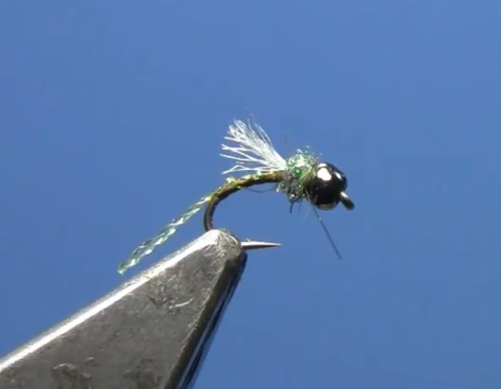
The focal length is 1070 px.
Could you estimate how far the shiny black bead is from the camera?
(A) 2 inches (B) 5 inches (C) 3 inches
(A) 2 inches
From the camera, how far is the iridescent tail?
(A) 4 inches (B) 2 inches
(B) 2 inches
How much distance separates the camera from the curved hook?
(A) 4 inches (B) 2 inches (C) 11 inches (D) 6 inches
(B) 2 inches
